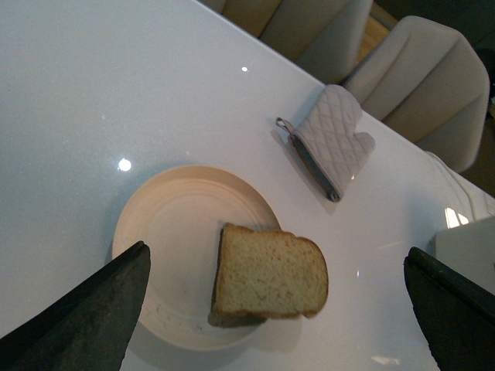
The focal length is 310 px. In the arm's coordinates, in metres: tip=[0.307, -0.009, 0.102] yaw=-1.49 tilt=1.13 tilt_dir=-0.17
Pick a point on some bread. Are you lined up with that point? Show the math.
Bread: pixel (268, 272)
Where the gripper would land, going straight down: (120, 333)
Error right in the image ≈ 0.145 m
Error up in the image ≈ 0.072 m
Image right, in the arm's axes = (cos(yaw), sin(yaw)) = (cos(-1.49), sin(-1.49)) = (0.081, -0.997)
Image up, in the arm's axes = (-sin(yaw), cos(yaw)) = (0.997, 0.081)
Move = error right × image right + error up × image up = 0.145 × (0.081, -0.997) + 0.072 × (0.997, 0.081) = (0.084, -0.139) m
Target = tip + move = (0.307, -0.009) + (0.084, -0.139) = (0.391, -0.148) m
Distance to move = √(0.084² + (-0.139)²) = 0.162 m
Lined up (within 0.02 m)? 0.162 ≥ 0.02, so no
